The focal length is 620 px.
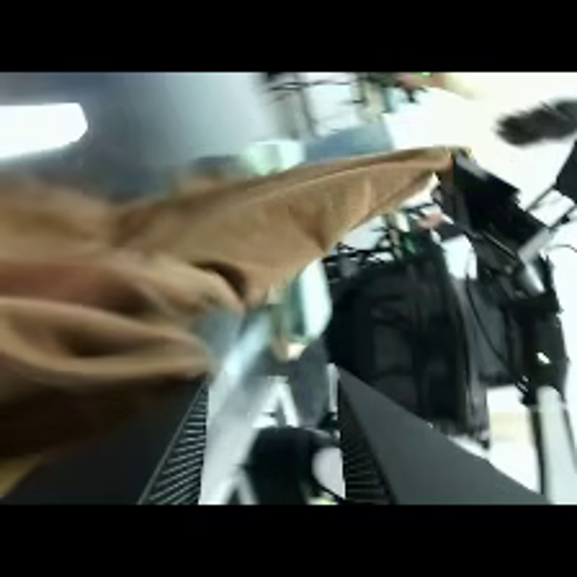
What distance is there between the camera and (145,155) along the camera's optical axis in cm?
69.9

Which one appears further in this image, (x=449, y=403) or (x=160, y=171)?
(x=449, y=403)

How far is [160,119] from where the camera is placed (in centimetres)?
74.6

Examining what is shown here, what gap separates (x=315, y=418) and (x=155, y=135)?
2.155ft

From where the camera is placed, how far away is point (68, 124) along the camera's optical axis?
56.8 centimetres

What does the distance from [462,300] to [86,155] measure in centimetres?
133.6

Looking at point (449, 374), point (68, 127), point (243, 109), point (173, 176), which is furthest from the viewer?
point (449, 374)

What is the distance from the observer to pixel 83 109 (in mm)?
595

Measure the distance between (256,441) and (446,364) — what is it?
1.051 meters

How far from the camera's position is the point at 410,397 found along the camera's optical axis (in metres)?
1.764

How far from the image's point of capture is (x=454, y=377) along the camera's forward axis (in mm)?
1699

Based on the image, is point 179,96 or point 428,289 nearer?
point 179,96

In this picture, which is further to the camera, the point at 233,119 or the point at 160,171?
the point at 233,119

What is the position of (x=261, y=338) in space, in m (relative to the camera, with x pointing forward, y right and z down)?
(0.953, -0.012, 0.062)

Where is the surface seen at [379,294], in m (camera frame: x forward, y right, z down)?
(1.804, 0.323, -0.011)

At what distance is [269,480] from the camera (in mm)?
764

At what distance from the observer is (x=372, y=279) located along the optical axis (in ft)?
5.954

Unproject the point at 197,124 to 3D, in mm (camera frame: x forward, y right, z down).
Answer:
(848, -98, -238)

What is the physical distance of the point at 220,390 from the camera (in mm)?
779

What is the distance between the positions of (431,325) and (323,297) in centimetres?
73.9

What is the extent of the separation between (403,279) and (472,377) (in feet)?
1.090

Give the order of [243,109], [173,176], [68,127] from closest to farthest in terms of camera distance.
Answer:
[68,127] → [173,176] → [243,109]

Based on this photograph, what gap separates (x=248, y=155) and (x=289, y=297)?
0.237 m
